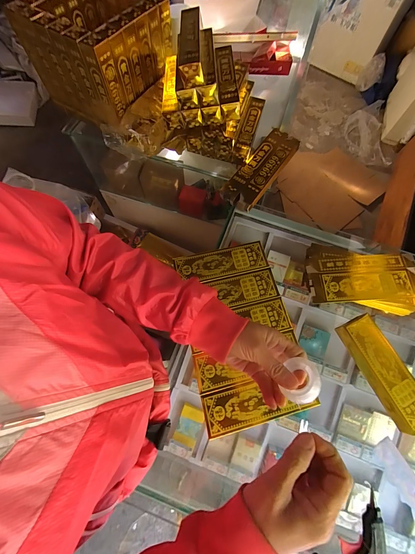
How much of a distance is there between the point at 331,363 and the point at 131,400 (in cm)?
48.0

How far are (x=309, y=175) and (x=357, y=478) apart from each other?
5.483ft

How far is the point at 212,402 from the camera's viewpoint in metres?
0.451

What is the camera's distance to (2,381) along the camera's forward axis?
178 mm

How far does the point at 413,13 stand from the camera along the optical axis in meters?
1.589

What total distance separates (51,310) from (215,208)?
2.541ft

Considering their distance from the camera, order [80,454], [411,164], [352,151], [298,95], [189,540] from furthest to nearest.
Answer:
[298,95] → [352,151] → [411,164] → [189,540] → [80,454]

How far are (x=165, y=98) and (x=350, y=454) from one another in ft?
2.940

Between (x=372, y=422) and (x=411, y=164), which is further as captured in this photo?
(x=411, y=164)

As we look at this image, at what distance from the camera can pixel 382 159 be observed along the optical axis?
5.564 feet

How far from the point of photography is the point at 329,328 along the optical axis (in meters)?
0.608

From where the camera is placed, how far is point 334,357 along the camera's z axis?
0.590m

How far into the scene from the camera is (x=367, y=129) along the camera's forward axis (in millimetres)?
1740

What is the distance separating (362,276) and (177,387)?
1.627ft

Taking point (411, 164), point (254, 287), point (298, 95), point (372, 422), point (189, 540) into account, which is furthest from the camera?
point (298, 95)

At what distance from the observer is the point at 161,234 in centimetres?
107.5

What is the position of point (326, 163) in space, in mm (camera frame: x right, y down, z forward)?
(884, -851, 1766)

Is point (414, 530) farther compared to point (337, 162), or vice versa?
point (337, 162)

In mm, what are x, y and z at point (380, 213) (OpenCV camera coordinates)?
(1103, -411, 1539)

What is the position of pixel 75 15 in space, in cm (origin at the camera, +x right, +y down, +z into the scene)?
(-31.6, -62.9, 55.6)

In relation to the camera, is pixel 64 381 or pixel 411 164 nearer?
pixel 64 381

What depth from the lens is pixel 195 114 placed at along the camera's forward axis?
0.526 metres

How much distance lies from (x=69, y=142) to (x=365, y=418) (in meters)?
2.434
